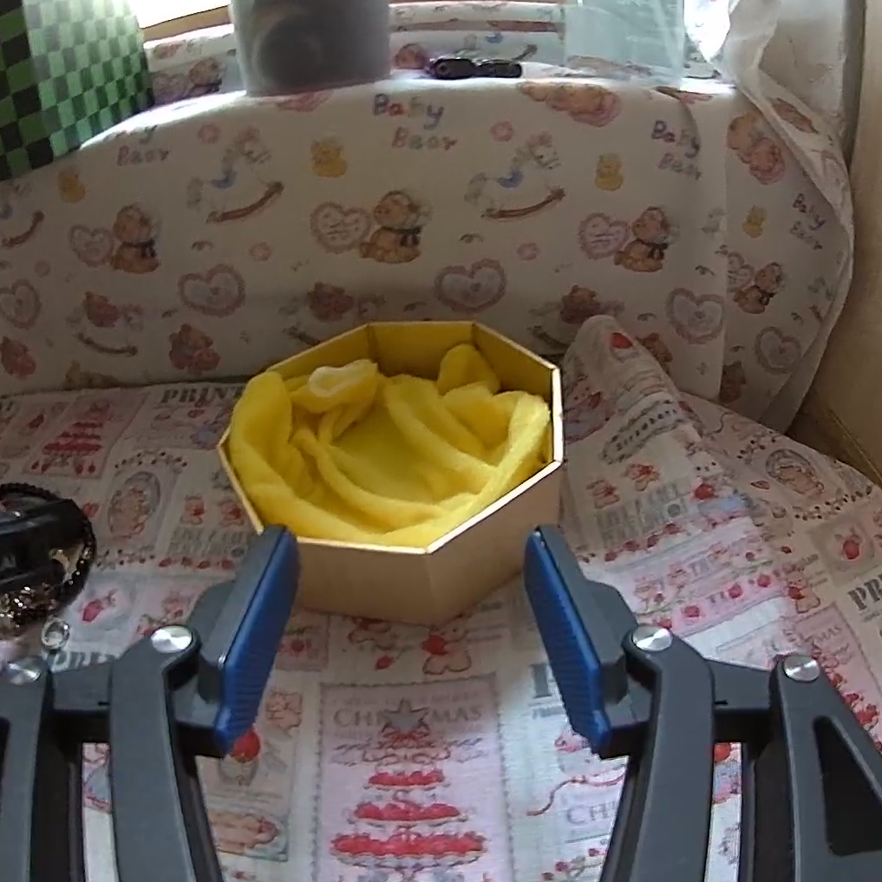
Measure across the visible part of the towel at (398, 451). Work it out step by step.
Actual size ~ 10.4 cm
Endpoints: (237, 474), (547, 431)
Apparent size = sqrt((547 - 237)**2 + (474 - 431)**2) = 313 px
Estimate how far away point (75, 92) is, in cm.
18.6
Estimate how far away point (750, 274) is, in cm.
26.3
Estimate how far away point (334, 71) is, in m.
0.213
